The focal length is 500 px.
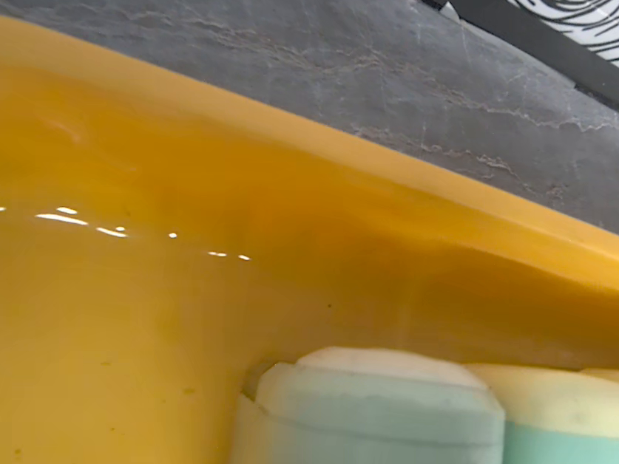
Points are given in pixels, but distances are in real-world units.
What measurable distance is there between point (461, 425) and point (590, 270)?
3.23 inches

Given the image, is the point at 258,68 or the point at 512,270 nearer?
the point at 512,270

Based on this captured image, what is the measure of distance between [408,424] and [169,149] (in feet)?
0.255

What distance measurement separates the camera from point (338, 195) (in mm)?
130

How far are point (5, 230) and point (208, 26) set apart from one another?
87 millimetres

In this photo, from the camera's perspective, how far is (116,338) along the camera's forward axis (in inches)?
6.49

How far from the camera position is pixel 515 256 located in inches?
5.76

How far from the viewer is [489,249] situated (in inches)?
5.71

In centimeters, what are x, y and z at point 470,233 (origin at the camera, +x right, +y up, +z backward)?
(4.7, -0.1, -13.8)

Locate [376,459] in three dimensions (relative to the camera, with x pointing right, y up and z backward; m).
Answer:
(0.013, -0.041, -0.095)

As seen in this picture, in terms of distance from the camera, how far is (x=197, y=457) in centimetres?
16.7

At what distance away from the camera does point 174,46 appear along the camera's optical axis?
0.608 ft

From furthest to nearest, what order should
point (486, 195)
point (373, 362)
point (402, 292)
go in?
point (402, 292) → point (486, 195) → point (373, 362)

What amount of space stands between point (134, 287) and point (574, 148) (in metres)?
0.201

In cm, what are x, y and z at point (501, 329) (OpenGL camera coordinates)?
(8.1, -3.9, -19.6)

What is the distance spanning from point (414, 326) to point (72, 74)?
13.2 cm

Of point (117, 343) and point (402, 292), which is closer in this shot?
point (117, 343)

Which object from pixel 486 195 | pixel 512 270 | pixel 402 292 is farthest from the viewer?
pixel 402 292

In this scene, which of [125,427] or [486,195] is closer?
[486,195]

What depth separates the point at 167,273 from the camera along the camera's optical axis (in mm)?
169

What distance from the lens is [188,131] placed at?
115 millimetres

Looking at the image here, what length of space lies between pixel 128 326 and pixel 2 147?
59 millimetres

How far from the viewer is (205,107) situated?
11.2 centimetres
